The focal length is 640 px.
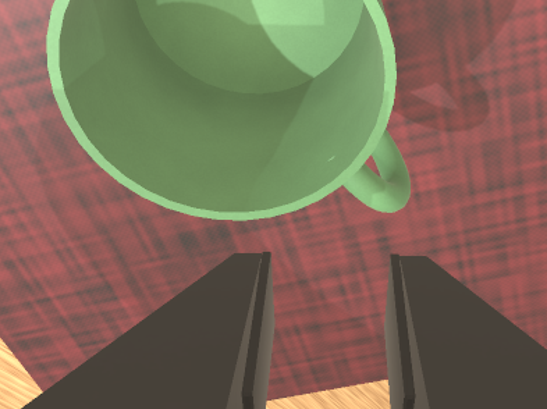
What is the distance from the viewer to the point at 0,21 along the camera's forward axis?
0.248 m

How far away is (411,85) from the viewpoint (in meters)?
0.253

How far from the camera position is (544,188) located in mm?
280

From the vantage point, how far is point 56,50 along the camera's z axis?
0.541ft

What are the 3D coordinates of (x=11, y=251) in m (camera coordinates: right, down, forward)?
(-0.123, 0.022, 0.317)

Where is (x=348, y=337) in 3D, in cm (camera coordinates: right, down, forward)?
(4.0, 7.1, 34.2)

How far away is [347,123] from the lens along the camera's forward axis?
0.199 m

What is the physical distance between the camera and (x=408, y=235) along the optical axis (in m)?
0.300

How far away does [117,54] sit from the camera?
0.211 meters

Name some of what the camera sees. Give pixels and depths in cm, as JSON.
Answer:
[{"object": "mug", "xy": [231, 46], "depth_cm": 24.4}]

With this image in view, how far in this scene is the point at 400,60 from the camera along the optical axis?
24.7 cm
